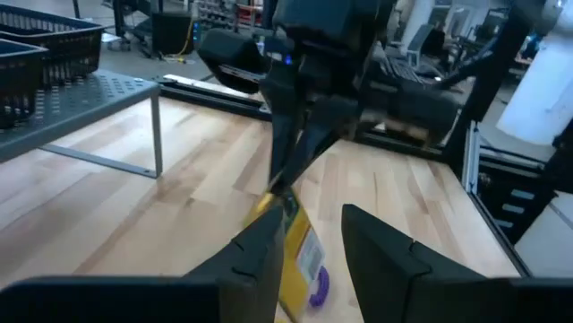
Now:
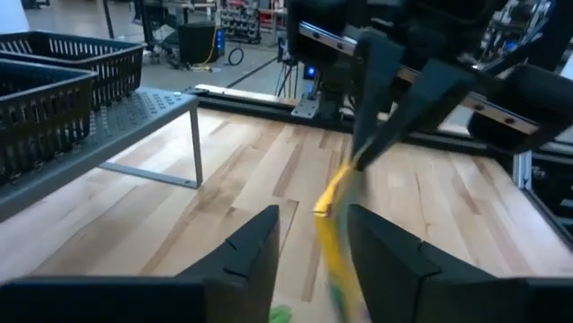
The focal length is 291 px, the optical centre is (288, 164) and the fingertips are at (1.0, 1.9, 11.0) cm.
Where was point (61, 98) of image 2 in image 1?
[3, 71]
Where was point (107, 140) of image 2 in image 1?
[55, 120]
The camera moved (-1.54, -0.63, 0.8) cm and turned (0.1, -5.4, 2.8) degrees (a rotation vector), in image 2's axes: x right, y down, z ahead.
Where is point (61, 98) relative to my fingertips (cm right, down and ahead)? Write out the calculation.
In image 1: (3, 71)
Lens distortion: small, but the shift is too small to rely on once the turn is undone
Depth by eye ≈ 20.8 cm
Right of the camera ≈ -16.5 cm
Down from the camera ≈ -4.8 cm
Offset = (right, down, depth) − fingertips = (-16.5, -4.8, 20.8) − (1.0, 1.9, 11.0) = (-17.5, -6.7, 9.8) cm
Between the fingers? no
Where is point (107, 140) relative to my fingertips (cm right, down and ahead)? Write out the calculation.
In image 1: (55, 120)
Lens distortion: small
Without the rotation = (55, 120) rotated by (-0.1, 5.4, -2.8) degrees = (95, 133)
Parallax in x = 95 − 107 = -12 px
Pixels from centre = 95 − 288 = -193 px
Depth = (focal length × move right − pixels from centre × move ahead) / parallax = (291 × (-1.54) − (-193) × 0.8) / (-12) = (-448.14 − (-154.4)) / (-12) = -293.74 / (-12) = 24.5 cm
Right of the camera ≈ -15.4 cm
Down from the camera ≈ -2.0 cm
Offset = (right, down, depth) − fingertips = (-15.4, -2.0, 24.5) − (1.0, 1.9, 11.0) = (-16.4, -3.9, 13.5) cm
Between the fingers? no
